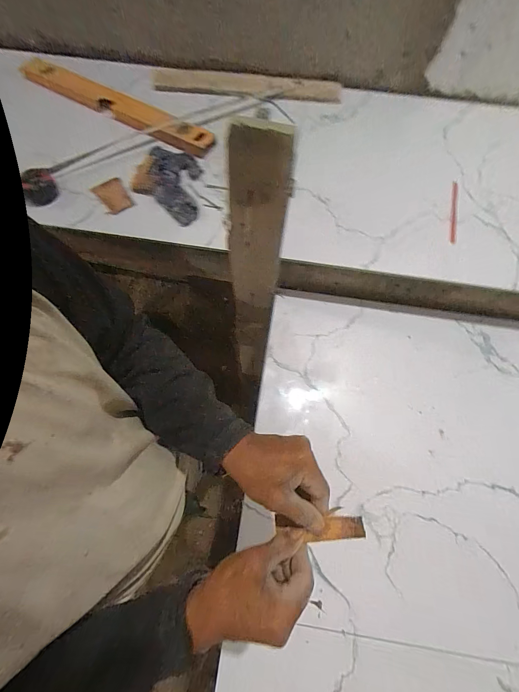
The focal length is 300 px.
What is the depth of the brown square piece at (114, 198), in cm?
65.0
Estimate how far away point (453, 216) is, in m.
0.65
